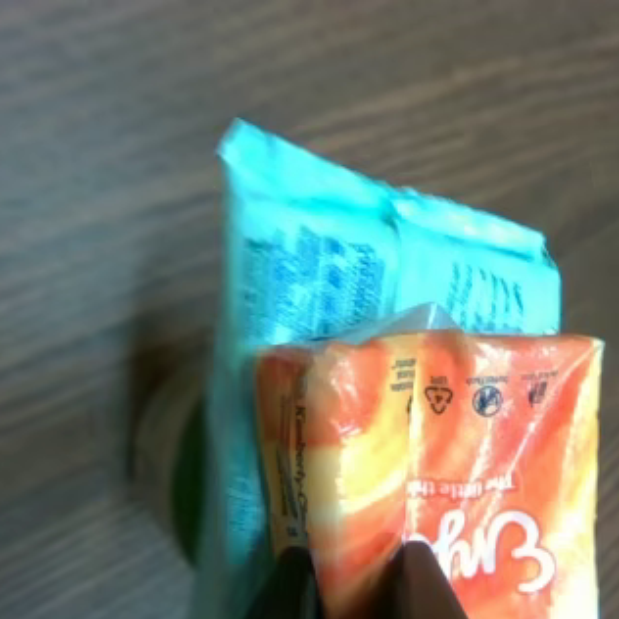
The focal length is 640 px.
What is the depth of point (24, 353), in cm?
18.4
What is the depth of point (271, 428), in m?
0.097
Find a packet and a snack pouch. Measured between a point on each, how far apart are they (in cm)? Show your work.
Packet: pixel (428, 428), depth ≈ 9.3 cm
Snack pouch: pixel (349, 247), depth ≈ 11.5 cm
Offset across the image ≈ 3.2 cm
Depth offset = 11.5 - 9.3 = 2.2 cm
Straight-line distance = √(offset across the image² + depth offset²) = √(3.2² + 2.2²) = 3.9 cm
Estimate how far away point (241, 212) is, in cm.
11.0
